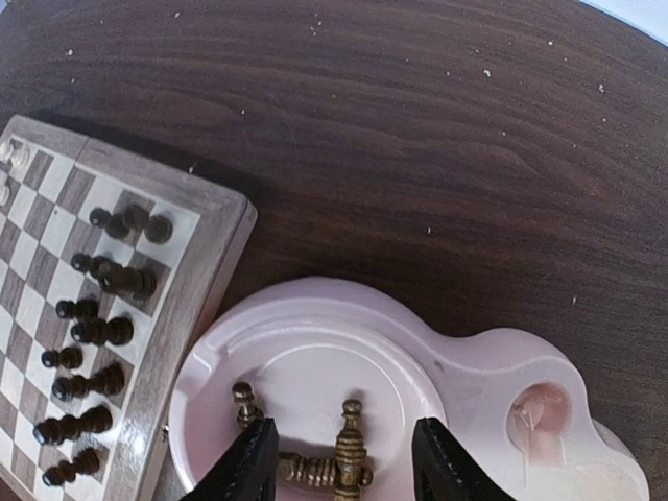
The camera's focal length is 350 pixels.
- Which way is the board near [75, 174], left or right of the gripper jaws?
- Relative to my fingers, the board near [75, 174] is on my left.
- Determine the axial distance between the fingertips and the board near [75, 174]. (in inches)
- Measured along the approach axis, the fingertips are short of the board near [75, 174] by 5.6 inches.
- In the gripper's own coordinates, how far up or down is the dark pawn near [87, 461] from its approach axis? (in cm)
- The up/down move of the end effector in its own frame that lines it up with the dark pawn near [87, 461] is 9.6 centimeters down.
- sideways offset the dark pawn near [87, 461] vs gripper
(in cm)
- The TCP must translate sideways to align with the dark pawn near [87, 461], by 15.8 centimeters left.
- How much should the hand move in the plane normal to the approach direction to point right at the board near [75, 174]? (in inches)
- The alignment correction needed for the board near [75, 174] in the tool frame is 7.5 inches left and 2.1 inches up.
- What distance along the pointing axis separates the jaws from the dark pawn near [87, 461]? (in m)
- The forward offset of the dark pawn near [87, 461] from the gripper's fingertips along the tool axis is 0.023 meters.
